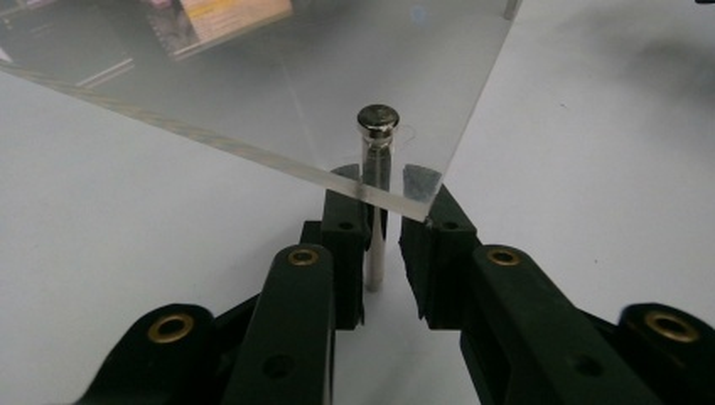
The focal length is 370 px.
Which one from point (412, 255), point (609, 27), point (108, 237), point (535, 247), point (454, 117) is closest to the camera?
point (412, 255)

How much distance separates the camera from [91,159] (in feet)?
0.44

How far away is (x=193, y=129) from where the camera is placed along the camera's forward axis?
0.15 metres

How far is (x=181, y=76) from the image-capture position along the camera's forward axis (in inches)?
6.54

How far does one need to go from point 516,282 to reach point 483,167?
10.8 centimetres

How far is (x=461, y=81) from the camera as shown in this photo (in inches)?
7.79

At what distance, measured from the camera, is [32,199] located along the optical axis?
12.3 centimetres

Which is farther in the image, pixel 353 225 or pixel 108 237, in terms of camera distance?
pixel 108 237

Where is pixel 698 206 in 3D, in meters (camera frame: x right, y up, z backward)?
(0.159, -0.002, -0.170)

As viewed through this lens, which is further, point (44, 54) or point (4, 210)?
point (44, 54)

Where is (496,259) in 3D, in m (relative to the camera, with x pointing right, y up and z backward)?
(0.027, -0.011, -0.071)

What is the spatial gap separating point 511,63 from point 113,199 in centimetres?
21.5

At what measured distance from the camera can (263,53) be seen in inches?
7.33

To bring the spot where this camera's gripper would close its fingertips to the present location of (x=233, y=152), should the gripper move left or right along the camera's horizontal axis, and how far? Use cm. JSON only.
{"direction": "left", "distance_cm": 5.8}

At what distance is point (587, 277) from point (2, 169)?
216mm

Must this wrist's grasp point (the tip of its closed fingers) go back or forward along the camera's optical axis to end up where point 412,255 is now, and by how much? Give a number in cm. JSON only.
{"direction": "back", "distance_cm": 2.0}

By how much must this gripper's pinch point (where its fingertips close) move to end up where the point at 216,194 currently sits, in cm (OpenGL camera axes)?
(-6.2, 0.5, -2.3)

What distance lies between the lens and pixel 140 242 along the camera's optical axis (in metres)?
0.12

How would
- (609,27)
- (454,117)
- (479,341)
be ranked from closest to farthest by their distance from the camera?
(479,341)
(454,117)
(609,27)

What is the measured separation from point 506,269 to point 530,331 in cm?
1.6

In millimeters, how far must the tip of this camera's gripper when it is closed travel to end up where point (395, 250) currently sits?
20

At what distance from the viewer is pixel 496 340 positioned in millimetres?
65

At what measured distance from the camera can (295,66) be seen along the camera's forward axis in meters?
0.18

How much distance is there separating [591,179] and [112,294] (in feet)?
0.64

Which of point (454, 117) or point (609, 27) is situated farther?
point (609, 27)

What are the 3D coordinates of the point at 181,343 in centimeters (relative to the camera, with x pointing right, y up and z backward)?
(-2.5, -2.0, -5.2)

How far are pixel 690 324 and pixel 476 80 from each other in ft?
0.56
